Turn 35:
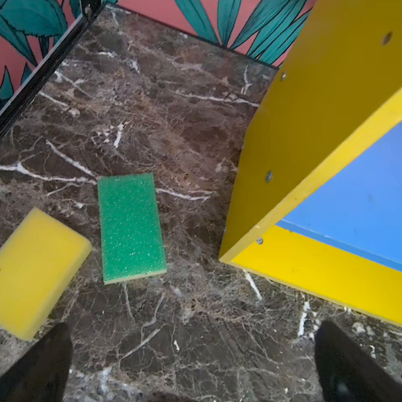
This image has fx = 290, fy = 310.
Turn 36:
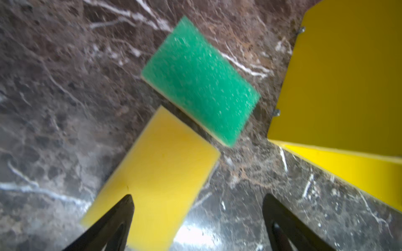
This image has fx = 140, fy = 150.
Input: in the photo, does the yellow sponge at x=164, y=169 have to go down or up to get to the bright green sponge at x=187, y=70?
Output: up
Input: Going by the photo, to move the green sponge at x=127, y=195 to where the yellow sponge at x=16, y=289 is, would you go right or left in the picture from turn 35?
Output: left
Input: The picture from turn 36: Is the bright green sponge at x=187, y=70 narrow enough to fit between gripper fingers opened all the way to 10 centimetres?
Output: yes
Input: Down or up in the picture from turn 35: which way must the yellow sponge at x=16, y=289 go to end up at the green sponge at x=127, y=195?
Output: up
